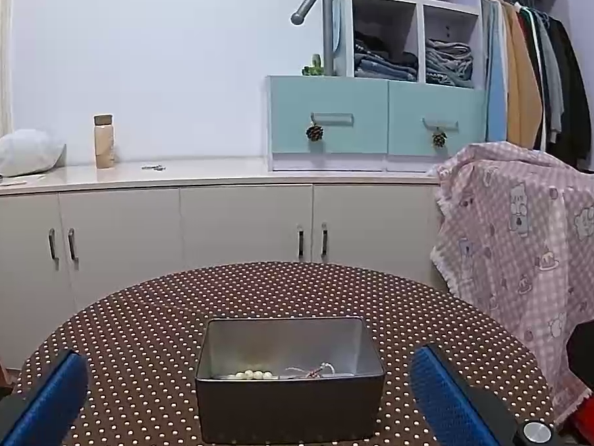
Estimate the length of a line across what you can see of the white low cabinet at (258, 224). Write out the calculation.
Actual span ≈ 37.0 cm
Edge pixels: (180, 229), (310, 222)
Apparent span = √((310 - 180)² + (229 - 222)²) = 130 px
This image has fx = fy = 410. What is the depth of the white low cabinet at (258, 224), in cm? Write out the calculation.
Distance from the camera = focal length × actual span / apparent span = 410 × 37.0 / 130 = 116.7 cm
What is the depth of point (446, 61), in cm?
117.0
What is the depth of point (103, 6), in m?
1.354
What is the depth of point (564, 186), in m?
0.721
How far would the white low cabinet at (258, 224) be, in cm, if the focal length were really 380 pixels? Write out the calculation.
Distance from the camera = focal length × actual span / apparent span = 380 × 37.0 / 130 = 108.2 cm
